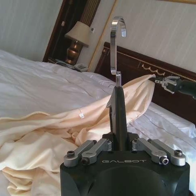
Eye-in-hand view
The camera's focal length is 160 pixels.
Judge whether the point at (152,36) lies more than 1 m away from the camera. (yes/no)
yes
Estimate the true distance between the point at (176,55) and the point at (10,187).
2.12 m
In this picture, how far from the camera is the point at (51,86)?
1.10 m
